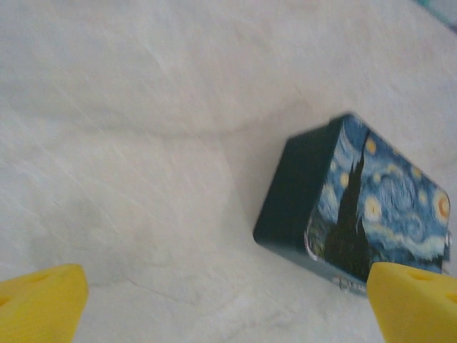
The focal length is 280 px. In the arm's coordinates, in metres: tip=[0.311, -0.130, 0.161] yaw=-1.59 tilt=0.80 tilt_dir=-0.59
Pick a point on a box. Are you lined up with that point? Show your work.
Box: pixel (350, 205)
Spot straight below the gripper: (134, 249)
Error right in the image ≈ 0.152 m
Error up in the image ≈ 0.033 m
Image right, in the arm's axes = (cos(yaw), sin(yaw)) = (cos(-1.59), sin(-1.59)) = (-0.019, -1.000)
Image up, in the arm's axes = (-sin(yaw), cos(yaw)) = (1.000, -0.019)
Move = error right × image right + error up × image up = 0.152 × (-0.019, -1.000) + 0.033 × (1.000, -0.019) = (0.030, -0.153) m
Target = tip + move = (0.311, -0.130) + (0.030, -0.153) = (0.341, -0.283) m
Length of the move = √(0.030² + (-0.153)²) = 0.156 m
Lined up (within 0.02 m)? 0.156 ≥ 0.02, so no
